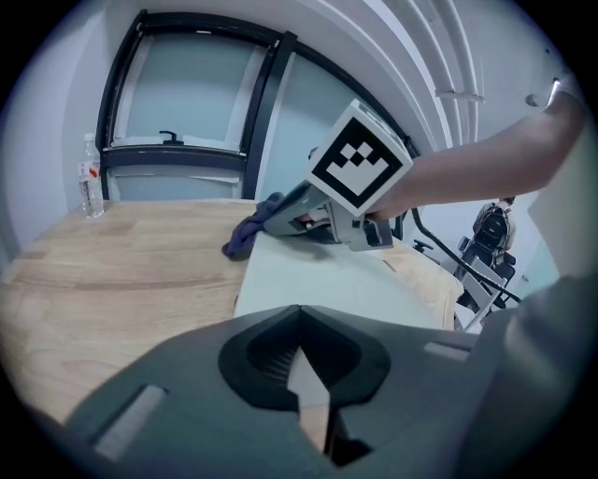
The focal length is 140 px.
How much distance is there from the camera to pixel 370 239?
0.177m

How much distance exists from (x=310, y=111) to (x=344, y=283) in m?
1.147

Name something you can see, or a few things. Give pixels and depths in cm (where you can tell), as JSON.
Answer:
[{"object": "water bottle", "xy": [89, 188]}, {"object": "flat white board", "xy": [327, 282], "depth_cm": 15.6}]

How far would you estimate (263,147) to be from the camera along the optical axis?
71.4cm

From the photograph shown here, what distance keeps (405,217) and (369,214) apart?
2.883 m

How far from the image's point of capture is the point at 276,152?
0.858 metres

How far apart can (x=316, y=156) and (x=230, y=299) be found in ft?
0.619

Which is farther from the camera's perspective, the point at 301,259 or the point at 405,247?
the point at 405,247

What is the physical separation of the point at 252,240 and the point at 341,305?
153mm

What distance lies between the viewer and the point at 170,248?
20.6cm

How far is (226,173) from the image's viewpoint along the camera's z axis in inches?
29.50

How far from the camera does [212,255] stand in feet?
0.746

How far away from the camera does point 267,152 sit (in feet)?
2.734

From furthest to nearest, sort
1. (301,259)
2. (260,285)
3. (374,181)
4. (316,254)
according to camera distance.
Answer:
(316,254) > (301,259) > (260,285) > (374,181)

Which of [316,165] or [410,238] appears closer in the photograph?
[316,165]

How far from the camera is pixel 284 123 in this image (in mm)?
779

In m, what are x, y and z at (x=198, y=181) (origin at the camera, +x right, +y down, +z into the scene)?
(-0.596, -0.335, 0.705)

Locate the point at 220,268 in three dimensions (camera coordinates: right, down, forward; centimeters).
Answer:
(-12.6, 4.9, 20.7)
